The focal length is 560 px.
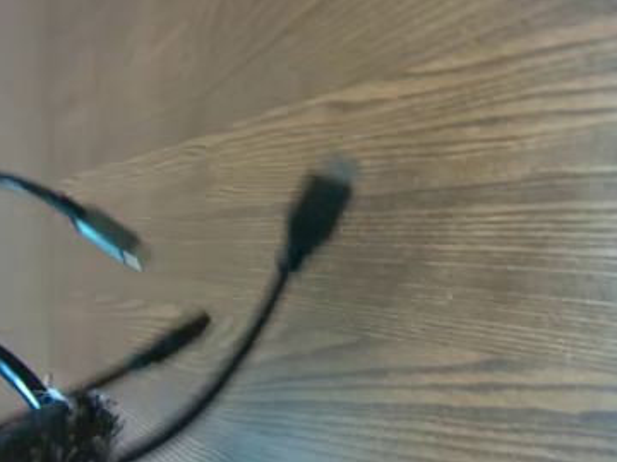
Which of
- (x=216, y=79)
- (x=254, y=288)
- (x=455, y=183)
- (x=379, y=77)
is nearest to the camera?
(x=455, y=183)

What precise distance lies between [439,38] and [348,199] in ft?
0.39

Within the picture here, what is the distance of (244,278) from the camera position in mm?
473

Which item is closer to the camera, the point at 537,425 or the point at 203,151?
the point at 537,425

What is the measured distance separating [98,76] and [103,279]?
0.873 feet

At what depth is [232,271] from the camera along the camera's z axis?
0.49m

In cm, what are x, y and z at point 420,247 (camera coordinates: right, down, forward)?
(6.6, 0.9, 31.8)

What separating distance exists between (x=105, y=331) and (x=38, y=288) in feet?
0.88

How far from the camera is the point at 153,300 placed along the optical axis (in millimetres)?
619

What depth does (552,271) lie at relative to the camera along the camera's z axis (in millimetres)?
250

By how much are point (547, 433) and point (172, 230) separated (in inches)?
16.81

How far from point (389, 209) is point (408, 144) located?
0.136 feet

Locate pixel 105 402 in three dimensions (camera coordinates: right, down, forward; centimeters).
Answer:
(-24.6, 21.2, 73.3)

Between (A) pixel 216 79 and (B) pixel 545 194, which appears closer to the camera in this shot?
(B) pixel 545 194

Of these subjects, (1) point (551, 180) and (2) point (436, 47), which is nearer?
(1) point (551, 180)

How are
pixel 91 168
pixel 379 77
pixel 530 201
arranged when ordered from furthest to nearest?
1. pixel 91 168
2. pixel 379 77
3. pixel 530 201

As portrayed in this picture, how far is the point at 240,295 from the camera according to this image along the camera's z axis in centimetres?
47.8

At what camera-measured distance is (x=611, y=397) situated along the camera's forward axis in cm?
22.8

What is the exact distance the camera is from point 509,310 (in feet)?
0.89

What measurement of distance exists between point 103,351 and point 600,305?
64.6 cm

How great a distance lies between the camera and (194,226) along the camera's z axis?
1.789 feet

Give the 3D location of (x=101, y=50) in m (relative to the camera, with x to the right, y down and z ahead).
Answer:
(-0.264, -0.236, 0.766)

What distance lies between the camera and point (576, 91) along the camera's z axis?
0.790 ft
